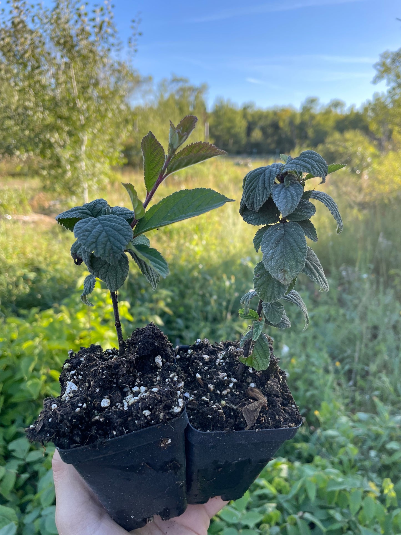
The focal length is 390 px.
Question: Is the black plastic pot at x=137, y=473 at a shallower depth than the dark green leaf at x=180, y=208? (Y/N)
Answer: N.

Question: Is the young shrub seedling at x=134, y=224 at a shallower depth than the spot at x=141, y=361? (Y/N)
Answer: Y.

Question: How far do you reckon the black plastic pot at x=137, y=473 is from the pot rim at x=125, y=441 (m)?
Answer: Around 0.044 m.

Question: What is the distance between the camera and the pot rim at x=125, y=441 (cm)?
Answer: Around 25.7 cm.

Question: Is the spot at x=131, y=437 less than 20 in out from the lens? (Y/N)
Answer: Y.

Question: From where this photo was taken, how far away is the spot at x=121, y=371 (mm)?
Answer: Around 286 mm.

